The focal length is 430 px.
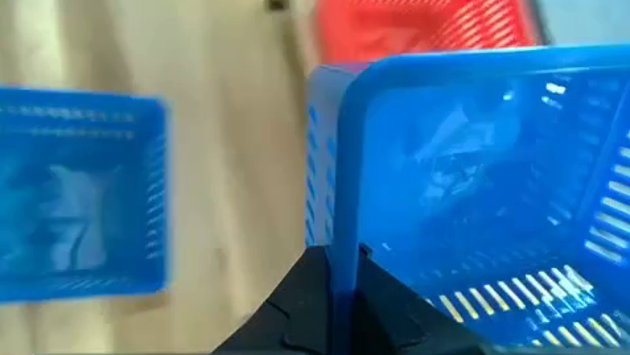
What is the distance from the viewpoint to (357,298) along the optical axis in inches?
3.16

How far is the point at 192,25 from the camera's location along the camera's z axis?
0.325 meters

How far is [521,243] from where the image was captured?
203 mm

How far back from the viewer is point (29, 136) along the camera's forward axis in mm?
261

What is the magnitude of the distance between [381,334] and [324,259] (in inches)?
1.16

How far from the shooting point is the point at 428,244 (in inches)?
7.58

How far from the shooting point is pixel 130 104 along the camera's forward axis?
24.7 centimetres

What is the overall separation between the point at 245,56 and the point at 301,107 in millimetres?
60

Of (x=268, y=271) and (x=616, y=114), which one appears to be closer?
(x=616, y=114)

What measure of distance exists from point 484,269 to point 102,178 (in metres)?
0.237

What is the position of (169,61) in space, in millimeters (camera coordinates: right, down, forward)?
(-107, -86, 313)

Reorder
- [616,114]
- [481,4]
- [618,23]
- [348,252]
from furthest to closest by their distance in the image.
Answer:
[618,23] → [481,4] → [616,114] → [348,252]

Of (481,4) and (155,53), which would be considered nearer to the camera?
(155,53)

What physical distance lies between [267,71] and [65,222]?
0.603 ft

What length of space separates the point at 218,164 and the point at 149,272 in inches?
3.95

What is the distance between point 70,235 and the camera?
0.264 m

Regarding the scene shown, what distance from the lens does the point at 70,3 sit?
11.49 inches

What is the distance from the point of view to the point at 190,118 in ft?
1.021

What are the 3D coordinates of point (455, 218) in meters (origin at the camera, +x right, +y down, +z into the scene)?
(0.062, 0.018, 0.193)

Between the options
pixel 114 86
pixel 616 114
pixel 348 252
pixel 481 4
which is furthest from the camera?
pixel 481 4

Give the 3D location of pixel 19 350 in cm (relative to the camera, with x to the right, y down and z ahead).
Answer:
(-17.7, 10.3, 24.1)

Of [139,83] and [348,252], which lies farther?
[139,83]

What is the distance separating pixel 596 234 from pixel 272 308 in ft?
0.608
